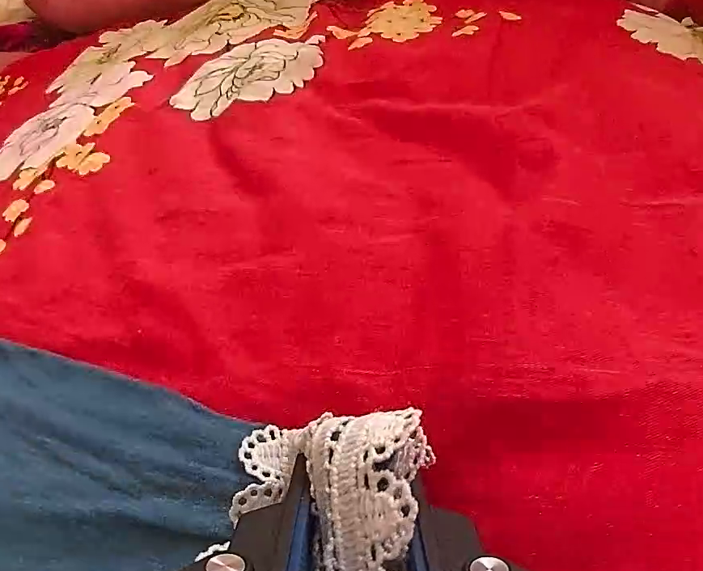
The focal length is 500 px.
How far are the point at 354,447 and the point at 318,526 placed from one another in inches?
0.67

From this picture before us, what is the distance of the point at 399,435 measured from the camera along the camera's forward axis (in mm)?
95

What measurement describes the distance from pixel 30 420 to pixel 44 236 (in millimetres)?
126

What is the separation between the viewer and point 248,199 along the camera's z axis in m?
0.21

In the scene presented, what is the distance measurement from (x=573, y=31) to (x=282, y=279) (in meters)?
0.28

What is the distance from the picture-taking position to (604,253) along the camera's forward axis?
0.485ft

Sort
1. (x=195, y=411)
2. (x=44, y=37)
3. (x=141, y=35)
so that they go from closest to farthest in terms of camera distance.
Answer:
(x=195, y=411) < (x=141, y=35) < (x=44, y=37)

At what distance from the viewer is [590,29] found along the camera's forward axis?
28.8 cm

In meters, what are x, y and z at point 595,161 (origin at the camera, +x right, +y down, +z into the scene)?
(0.100, -0.054, 0.185)

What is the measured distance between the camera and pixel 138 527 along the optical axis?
0.11 meters

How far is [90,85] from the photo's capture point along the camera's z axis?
0.39m

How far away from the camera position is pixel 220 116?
27.5 cm

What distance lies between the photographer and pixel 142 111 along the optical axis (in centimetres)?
30.5

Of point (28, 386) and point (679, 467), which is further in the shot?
point (28, 386)

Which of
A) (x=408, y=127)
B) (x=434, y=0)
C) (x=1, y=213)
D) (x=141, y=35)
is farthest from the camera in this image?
(x=141, y=35)

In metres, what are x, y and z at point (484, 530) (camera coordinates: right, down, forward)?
(0.030, 0.054, 0.098)

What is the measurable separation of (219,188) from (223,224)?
30 mm

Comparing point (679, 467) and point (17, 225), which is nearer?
point (679, 467)

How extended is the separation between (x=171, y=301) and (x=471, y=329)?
0.349ft

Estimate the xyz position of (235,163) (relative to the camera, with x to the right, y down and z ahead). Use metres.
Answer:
(-0.057, -0.061, 0.236)

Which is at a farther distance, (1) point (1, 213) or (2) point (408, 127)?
(1) point (1, 213)

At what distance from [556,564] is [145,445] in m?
0.11

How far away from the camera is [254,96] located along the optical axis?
28.3 cm
